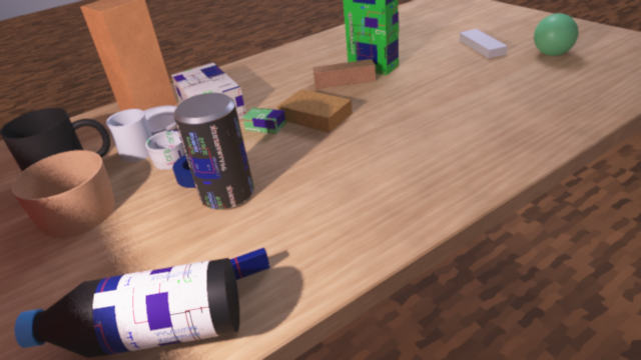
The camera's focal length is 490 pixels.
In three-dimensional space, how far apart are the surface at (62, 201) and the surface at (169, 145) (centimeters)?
18.5 cm
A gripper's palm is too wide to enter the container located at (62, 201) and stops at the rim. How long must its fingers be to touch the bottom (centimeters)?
5.5 cm
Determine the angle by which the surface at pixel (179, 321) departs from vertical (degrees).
21 deg
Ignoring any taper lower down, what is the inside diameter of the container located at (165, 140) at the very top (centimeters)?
4.7 cm
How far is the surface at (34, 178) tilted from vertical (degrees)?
3 deg
